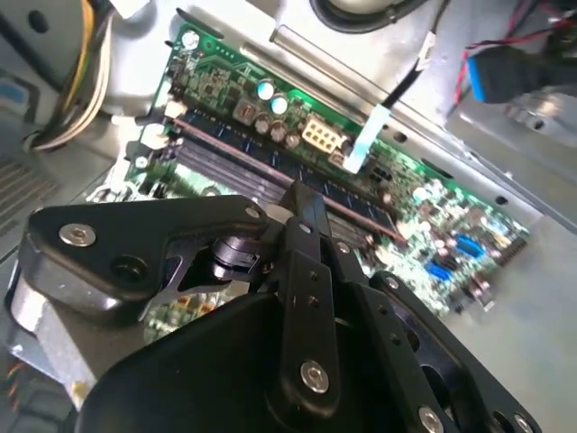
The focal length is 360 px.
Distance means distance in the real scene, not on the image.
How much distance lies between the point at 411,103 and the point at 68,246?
0.630 feet

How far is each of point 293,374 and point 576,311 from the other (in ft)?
0.673

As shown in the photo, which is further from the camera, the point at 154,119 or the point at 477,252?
the point at 477,252

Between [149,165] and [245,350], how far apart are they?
16.1 centimetres

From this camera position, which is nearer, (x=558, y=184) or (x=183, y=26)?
(x=558, y=184)

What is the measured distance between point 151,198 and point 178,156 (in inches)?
1.16

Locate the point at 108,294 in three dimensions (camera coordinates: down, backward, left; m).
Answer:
(0.014, -0.063, 0.032)

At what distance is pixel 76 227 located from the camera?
7.2cm

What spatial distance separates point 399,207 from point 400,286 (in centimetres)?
11.1

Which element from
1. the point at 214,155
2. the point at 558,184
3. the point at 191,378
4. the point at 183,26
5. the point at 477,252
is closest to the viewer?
the point at 191,378

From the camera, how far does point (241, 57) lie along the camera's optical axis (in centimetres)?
17.7

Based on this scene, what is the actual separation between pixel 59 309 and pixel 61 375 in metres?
0.012

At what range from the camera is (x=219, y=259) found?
10.7 cm

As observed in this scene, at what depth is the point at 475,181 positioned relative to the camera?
22.3cm

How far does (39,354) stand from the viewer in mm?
72

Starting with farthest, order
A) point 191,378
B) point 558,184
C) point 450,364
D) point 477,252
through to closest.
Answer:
point 477,252, point 558,184, point 450,364, point 191,378

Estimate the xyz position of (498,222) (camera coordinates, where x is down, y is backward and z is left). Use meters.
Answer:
(0.004, -0.226, -0.135)

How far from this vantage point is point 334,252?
11.9 cm

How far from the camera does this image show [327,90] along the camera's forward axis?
7.69 inches

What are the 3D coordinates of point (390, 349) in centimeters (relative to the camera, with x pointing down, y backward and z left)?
(2.9, -7.7, -2.2)

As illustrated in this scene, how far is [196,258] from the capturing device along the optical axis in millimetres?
107

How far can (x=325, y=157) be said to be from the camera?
201 mm

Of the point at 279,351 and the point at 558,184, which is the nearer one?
the point at 279,351
